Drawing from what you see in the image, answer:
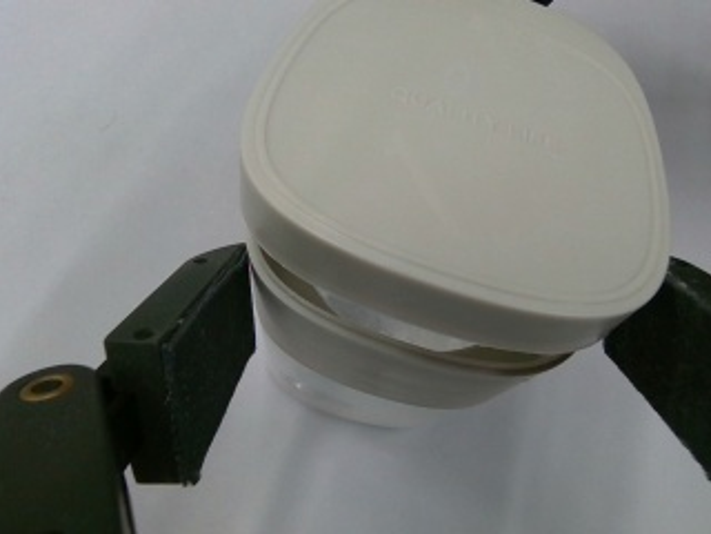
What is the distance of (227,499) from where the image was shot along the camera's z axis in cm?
16.4

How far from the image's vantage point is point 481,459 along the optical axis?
0.581 feet

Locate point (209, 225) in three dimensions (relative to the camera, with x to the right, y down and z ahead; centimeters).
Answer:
(-6.0, -1.7, 20.4)

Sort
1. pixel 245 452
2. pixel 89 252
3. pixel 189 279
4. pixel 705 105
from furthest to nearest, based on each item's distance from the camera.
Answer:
1. pixel 705 105
2. pixel 89 252
3. pixel 245 452
4. pixel 189 279

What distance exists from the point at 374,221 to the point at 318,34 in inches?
1.55

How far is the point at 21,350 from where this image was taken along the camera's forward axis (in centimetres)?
17.6

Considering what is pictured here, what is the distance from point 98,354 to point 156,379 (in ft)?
0.42

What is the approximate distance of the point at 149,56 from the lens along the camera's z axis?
235 millimetres

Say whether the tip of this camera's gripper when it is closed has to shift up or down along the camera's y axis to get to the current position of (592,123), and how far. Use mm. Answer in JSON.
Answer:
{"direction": "up", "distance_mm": 27}

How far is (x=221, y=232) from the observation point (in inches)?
8.00

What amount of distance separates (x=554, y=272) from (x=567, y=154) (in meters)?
0.02

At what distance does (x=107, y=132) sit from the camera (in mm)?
216

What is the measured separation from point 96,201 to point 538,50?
0.594ft

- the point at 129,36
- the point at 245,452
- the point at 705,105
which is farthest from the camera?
the point at 705,105

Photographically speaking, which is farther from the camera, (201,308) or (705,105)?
(705,105)

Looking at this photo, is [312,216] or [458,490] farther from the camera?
[458,490]

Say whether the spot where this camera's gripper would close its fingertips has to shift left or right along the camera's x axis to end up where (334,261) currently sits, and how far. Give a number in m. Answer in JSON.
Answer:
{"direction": "left", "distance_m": 0.019}

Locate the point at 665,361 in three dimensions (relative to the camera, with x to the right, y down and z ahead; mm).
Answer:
(55, 17, 82)

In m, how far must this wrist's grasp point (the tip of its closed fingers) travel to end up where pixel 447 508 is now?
0.10

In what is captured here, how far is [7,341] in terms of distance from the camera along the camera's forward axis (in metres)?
0.18

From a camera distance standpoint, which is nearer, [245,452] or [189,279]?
[189,279]

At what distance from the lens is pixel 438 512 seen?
0.17 m

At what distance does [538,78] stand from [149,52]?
21.2 centimetres

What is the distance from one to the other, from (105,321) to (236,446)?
0.221 ft

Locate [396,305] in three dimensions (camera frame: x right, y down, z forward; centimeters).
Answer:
(0.6, 0.5, 6.7)

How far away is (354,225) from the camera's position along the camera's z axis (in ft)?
0.21

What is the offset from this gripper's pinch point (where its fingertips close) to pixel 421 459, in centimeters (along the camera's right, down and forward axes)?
(0.8, 6.8, 6.4)
